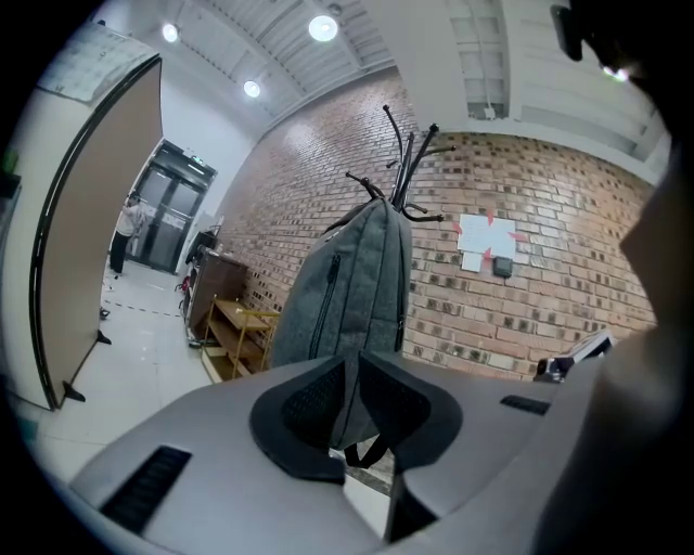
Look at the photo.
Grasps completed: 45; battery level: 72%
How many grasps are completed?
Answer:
45 grasps
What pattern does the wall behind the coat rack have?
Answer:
Brick pattern
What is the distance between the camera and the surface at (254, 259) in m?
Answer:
1.74
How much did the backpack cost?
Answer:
Can't tell from the photo.
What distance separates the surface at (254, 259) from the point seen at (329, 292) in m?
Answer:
1.85
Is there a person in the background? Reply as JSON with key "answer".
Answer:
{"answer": "yes"}
